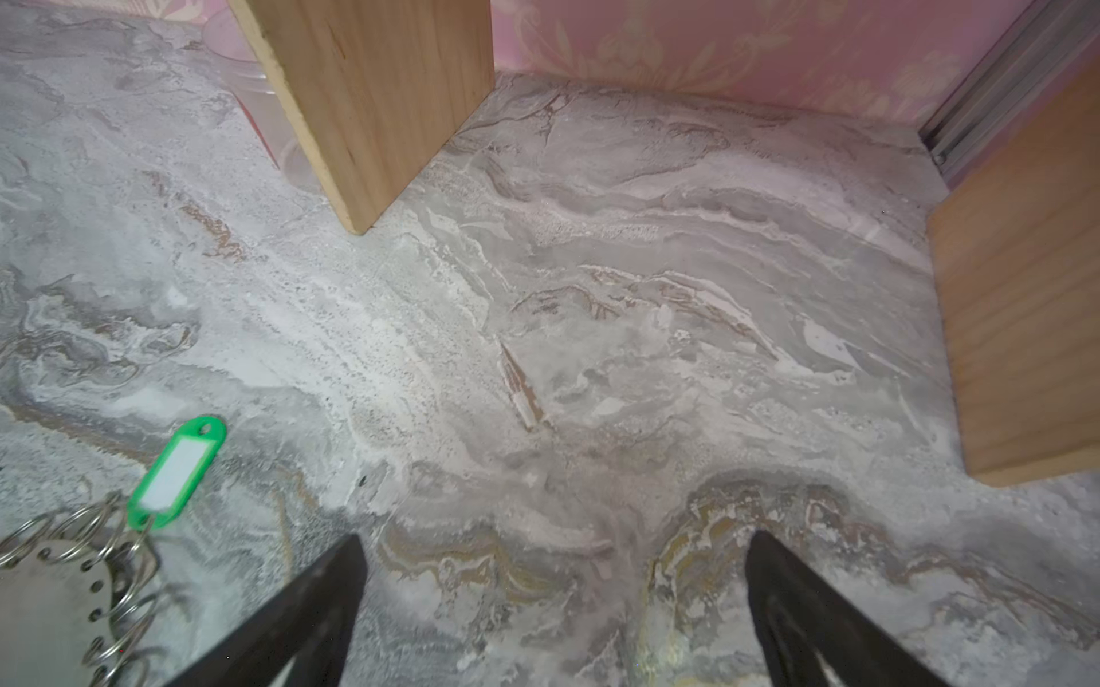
Would you mind estimating how wide the green tag is (centimetres)? Use a full sentence. The real-world width of the green tag is close to 2.4 cm.
depth from camera for the green tag
Report lengths in centimetres. Use a full sentence. Looking through the camera, the green tag is about 17.3 cm away.
